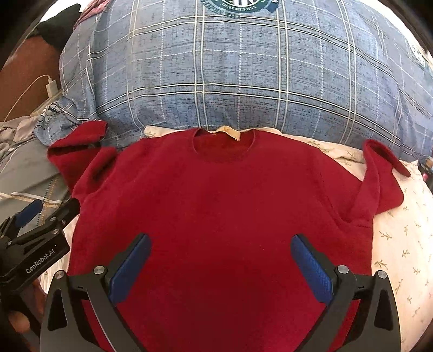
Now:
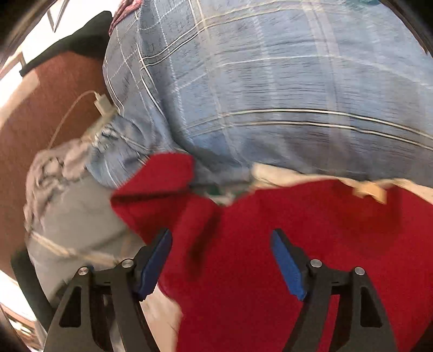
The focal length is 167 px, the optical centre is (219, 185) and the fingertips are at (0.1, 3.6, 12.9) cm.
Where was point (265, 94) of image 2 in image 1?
[156, 77]
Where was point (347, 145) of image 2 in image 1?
[205, 104]
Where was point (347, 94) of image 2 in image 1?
[207, 71]
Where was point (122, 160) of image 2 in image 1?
[60, 127]
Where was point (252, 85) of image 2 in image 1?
[149, 72]
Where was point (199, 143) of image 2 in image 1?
[112, 114]
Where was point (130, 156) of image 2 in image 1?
[66, 124]
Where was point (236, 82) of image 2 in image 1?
[140, 71]
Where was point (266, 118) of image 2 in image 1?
[154, 92]
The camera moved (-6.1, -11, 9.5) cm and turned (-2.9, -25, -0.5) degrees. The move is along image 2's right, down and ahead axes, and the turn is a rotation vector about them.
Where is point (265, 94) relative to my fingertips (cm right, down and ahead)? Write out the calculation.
In image 1: (156, 77)
Lens distortion: too large to triangulate
Depth by eye ≈ 18.0 cm
Right of the camera ≈ 5.7 cm
Down from the camera ≈ -11.3 cm
From the fingertips = (right, down, depth) − fingertips = (5.7, -11.3, 18.0) − (0.1, 3.6, 12.9) = (5.6, -14.9, 5.1) cm
Is that point where the fingertips would close? no
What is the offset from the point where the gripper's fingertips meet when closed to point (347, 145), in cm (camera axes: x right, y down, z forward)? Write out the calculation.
In image 1: (205, 104)
Lens distortion: too large to triangulate
Depth by eye ≈ 15.7 cm
Right of the camera ≈ 15.8 cm
Down from the camera ≈ -4.9 cm
From the fingertips = (right, down, depth) − fingertips = (15.8, -4.9, 15.7) − (0.1, 3.6, 12.9) = (15.7, -8.5, 2.8) cm
Is that point where the fingertips would close? no
